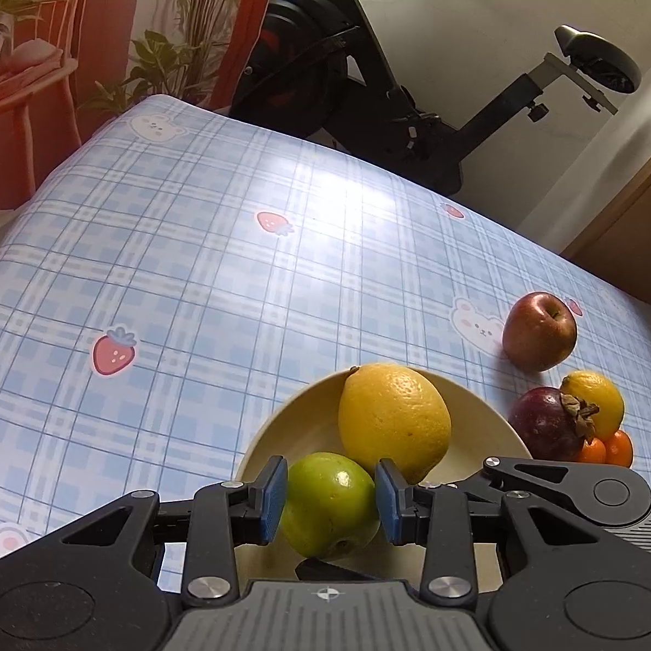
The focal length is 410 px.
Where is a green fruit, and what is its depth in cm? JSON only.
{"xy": [327, 500], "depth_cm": 14.5}
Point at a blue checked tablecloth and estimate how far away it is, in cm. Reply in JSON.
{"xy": [174, 274], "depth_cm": 23.8}
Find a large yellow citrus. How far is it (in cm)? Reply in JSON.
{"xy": [392, 421], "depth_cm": 18.1}
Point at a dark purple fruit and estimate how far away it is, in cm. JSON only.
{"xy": [548, 424], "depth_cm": 23.6}
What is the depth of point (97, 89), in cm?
49.2
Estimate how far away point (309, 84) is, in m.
0.860
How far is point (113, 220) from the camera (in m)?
0.242
